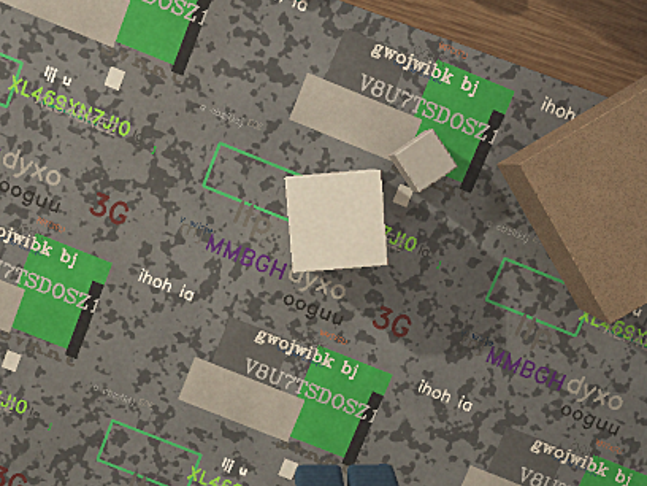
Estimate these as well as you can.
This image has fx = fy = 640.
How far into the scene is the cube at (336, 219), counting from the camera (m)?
0.407 m.

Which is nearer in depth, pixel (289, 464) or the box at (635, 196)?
The box at (635, 196) is closer.

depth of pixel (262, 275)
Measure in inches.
18.6 in from the camera.

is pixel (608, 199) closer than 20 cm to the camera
No.

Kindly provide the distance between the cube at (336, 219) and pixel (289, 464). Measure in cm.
Estimated: 20.5 cm.

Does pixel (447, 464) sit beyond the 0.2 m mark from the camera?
Yes.

